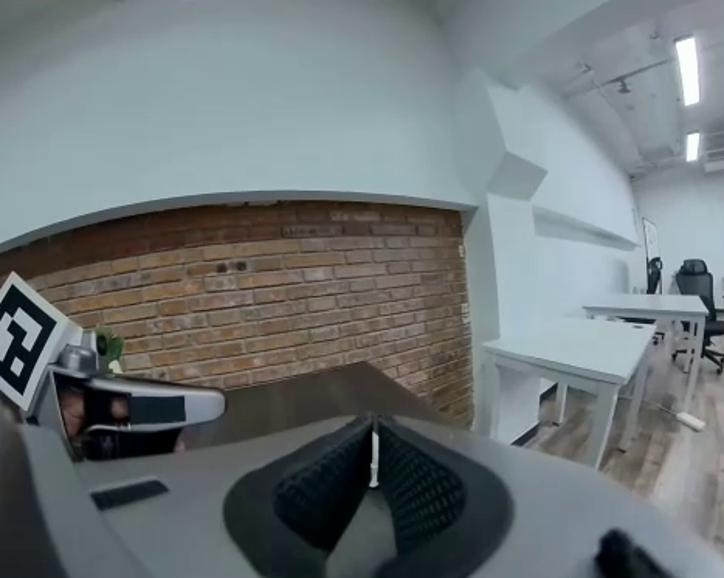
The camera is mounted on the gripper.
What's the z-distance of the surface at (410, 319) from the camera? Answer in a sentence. It's 108.4 centimetres away.
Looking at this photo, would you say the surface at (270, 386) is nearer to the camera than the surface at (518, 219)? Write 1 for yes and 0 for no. 1
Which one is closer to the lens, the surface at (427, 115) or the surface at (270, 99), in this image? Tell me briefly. Going with the surface at (270, 99).
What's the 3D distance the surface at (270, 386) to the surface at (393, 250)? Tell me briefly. Straight line: 77.0 centimetres.
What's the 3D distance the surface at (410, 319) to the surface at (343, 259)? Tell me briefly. Straight line: 42.2 centimetres.
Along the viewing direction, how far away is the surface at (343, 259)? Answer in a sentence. The depth is 97.8 centimetres.
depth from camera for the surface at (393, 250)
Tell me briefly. Around 106.1 centimetres.
